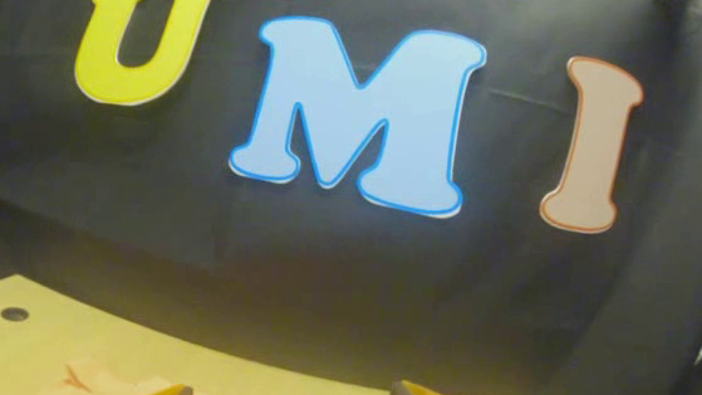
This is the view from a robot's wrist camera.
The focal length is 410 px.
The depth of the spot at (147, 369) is 20 inches.
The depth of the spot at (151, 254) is 24 inches.
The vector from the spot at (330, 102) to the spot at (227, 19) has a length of 10 inches.
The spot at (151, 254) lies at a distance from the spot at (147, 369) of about 8 inches.
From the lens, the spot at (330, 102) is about 22 inches away.
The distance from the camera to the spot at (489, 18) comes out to 21 inches.
